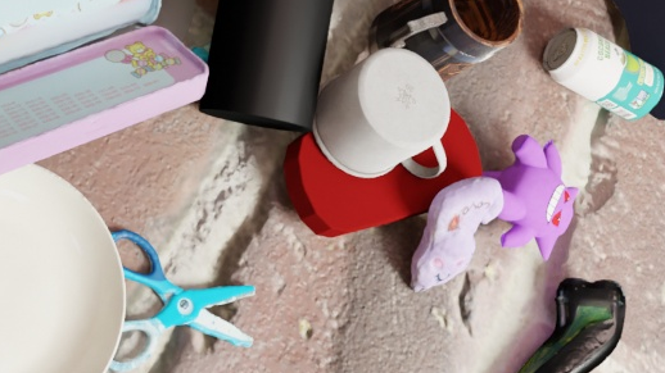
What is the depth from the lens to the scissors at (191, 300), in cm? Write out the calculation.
Edge pixels: (112, 231), (251, 344)
Physical size parallel to the image plane: about 12.8 cm
Size in the image = sqrt((251 - 112)^2 + (344 - 231)^2) = 179 px
Focal length: about 1180 px
Depth = focal length * physical size / size in the image = 1180 * 12.8 / 179 = 84.4 cm
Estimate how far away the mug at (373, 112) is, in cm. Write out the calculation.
Edge pixels: (316, 145), (443, 81)
Physical size parallel to the image plane: about 10.6 cm
Size in the image = sqrt((443 - 316)^2 + (145 - 81)^2) = 142 px
Depth = focal length * physical size / size in the image = 1180 * 10.6 / 142 = 88.1 cm
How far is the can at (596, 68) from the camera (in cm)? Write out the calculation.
Edge pixels: (547, 42), (658, 102)
Physical size parallel to the image plane: about 11.4 cm
Size in the image = sqrt((658 - 547)^2 + (102 - 42)^2) = 126 px
Depth = focal length * physical size / size in the image = 1180 * 11.4 / 126 = 106.8 cm
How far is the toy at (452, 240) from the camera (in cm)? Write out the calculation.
Edge pixels: (485, 175), (416, 290)
Physical size parallel to the image plane: about 10.5 cm
Size in the image = sqrt((485 - 416)^2 + (290 - 175)^2) = 134 px
Depth = focal length * physical size / size in the image = 1180 * 10.5 / 134 = 92.5 cm
